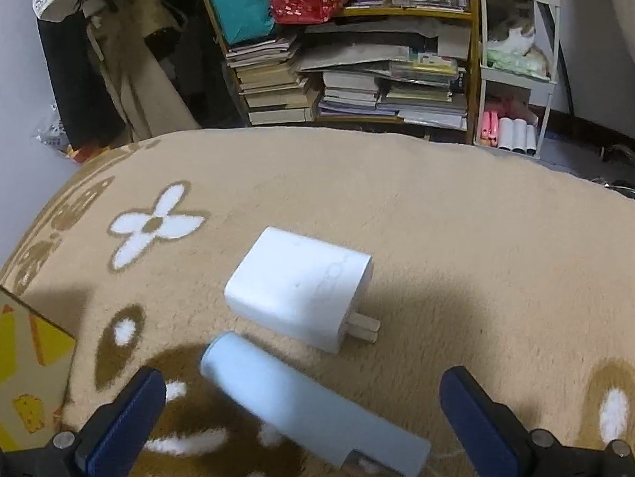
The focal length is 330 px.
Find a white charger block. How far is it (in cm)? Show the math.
Location: (299, 287)
Endpoints: (293, 337), (322, 241)
Size in the image = √((322 − 293)² + (337 − 241)²) = 100 px
True size ≈ 5.2 cm
Distance = focal length × true size / size in the image = 330 × 5.2 / 100 = 17.2 cm
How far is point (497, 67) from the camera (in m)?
0.550
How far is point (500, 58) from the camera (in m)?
0.539
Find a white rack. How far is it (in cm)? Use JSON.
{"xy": [505, 76], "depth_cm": 55.5}
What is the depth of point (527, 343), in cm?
13.7
